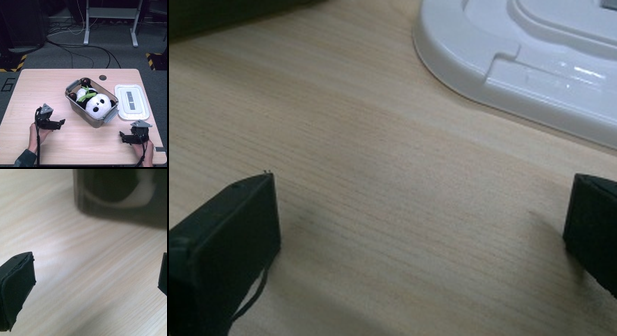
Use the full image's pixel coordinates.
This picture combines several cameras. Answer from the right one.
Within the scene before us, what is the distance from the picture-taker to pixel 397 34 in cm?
14.4

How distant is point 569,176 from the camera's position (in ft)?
0.363

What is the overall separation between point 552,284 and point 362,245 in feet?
0.191

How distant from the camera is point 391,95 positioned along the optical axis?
0.128 metres

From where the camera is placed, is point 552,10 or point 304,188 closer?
point 304,188

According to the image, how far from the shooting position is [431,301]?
0.092 metres

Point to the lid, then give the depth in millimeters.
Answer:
[597,71], 122 millimeters

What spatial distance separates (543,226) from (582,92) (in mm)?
52

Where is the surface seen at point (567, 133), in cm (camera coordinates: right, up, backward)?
(6.6, 1.3, -11.9)

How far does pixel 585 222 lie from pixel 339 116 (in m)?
0.088

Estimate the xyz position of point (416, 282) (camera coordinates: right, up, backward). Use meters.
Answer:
(0.007, -0.034, -0.095)

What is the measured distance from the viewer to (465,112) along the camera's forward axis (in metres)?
0.124

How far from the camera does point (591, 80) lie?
119 mm

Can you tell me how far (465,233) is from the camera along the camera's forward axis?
0.333ft

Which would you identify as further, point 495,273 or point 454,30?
point 454,30

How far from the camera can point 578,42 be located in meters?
0.127

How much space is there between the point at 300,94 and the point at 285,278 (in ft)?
0.233

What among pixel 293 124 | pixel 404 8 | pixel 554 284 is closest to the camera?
pixel 554 284
